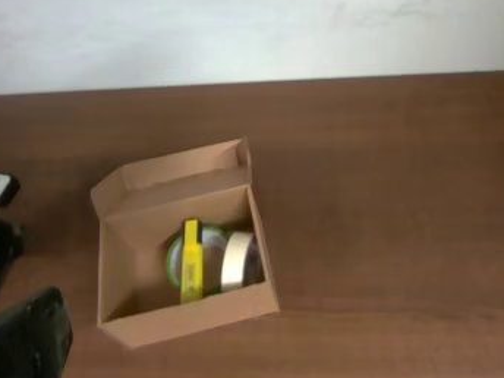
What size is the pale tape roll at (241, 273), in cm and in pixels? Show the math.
Real size ≈ 6.4 cm
Opposite edges: (241, 232), (241, 286)
Size in the image = 286 - 232 = 54 px
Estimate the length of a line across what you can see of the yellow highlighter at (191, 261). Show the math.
Real size ≈ 10.3 cm
Opposite edges: (191, 219), (191, 301)
Size in the image = 301 - 219 = 82 px
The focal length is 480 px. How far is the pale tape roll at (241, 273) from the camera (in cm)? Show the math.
Distance from the camera = focal length × real size / size in the image = 480 × 6.4 / 54 = 56.9 cm
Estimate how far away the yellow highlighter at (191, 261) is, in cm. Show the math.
Distance from the camera = focal length × real size / size in the image = 480 × 10.3 / 82 = 60.3 cm
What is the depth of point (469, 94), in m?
0.805
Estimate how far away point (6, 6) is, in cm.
73.3
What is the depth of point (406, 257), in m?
0.637
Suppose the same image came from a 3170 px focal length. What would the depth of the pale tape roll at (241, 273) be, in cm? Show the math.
Distance from the camera = focal length × real size / size in the image = 3170 × 6.4 / 54 = 375.7 cm
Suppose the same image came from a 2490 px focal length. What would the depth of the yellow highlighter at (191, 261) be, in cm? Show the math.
Distance from the camera = focal length × real size / size in the image = 2490 × 10.3 / 82 = 312.8 cm
